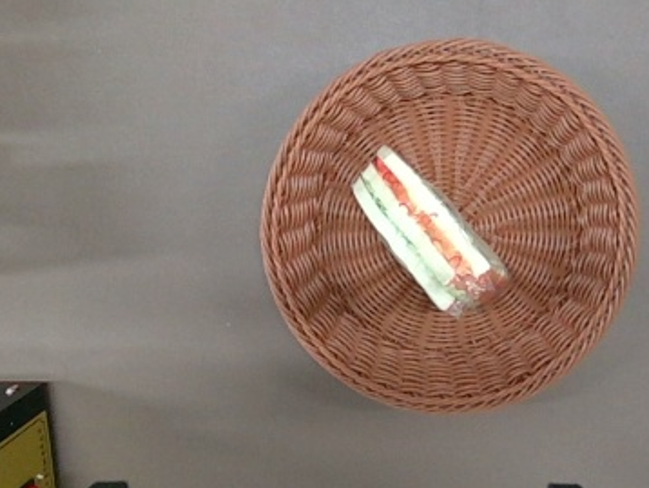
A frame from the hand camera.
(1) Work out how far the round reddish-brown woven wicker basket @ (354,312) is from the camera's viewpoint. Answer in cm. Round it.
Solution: 60
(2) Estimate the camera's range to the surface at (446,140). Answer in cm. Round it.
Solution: 57
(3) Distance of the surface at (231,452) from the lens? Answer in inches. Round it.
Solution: 26
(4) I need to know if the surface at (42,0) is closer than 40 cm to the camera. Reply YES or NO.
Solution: NO
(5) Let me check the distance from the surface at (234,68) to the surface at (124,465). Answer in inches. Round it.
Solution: 15
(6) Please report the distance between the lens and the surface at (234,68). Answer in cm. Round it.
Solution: 60
